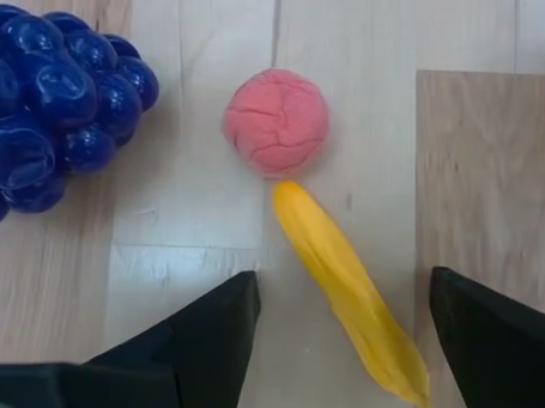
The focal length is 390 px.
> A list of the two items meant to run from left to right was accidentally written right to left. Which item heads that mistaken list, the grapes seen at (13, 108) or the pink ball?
the pink ball
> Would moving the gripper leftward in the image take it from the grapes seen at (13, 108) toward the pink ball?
no
